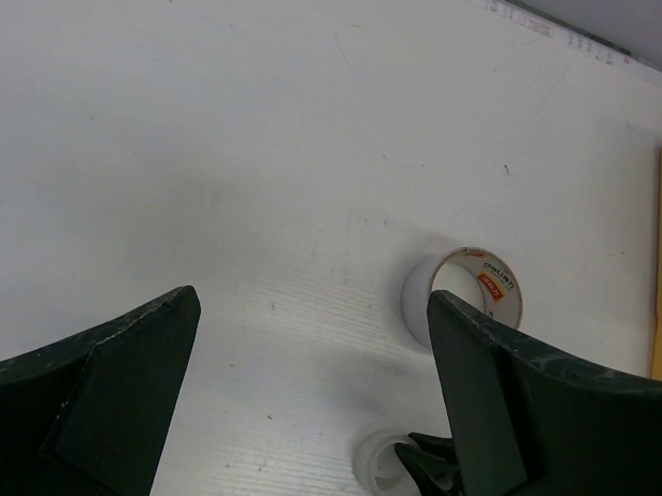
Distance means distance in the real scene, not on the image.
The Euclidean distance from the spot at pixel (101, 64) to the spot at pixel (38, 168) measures 10 cm.
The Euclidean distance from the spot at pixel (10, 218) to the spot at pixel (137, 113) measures 12 cm.
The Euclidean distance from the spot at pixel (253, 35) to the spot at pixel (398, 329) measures 28 cm.
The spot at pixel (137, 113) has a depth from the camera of 33 cm.
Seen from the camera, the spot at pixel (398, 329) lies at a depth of 35 cm.
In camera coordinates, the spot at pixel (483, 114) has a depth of 41 cm.
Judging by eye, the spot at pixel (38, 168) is 30 cm from the camera.
